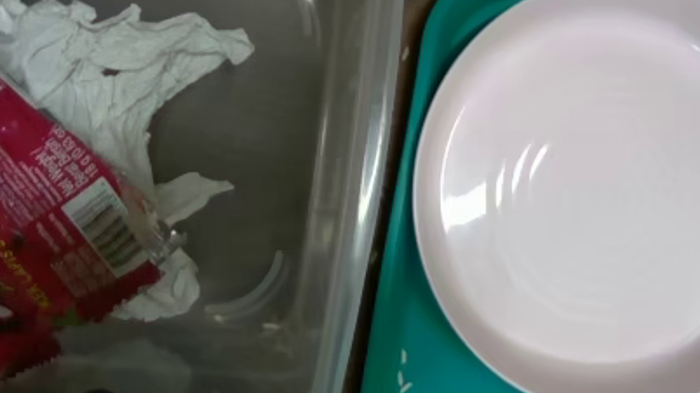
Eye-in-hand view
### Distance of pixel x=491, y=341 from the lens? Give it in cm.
23.8 cm

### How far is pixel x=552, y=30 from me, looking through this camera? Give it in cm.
24.5 cm

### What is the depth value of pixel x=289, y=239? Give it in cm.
23.9 cm

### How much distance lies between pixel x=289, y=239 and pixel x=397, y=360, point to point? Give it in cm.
7.1 cm

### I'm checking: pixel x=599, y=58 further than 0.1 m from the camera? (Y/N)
Y

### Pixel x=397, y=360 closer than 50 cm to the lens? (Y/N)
Y

